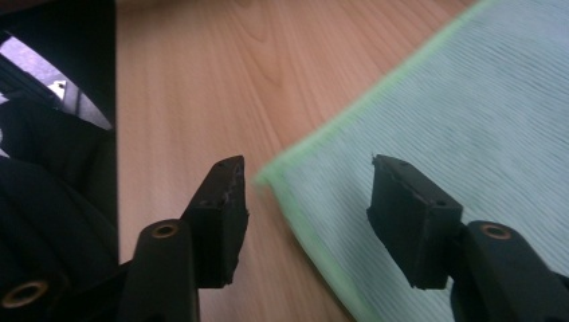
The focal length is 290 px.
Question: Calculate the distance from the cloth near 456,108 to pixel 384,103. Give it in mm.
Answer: 33 mm

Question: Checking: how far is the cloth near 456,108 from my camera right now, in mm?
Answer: 140 mm

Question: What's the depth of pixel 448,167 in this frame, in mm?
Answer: 127 mm

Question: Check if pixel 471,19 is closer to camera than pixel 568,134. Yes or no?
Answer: no

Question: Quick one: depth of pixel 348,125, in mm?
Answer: 146 mm

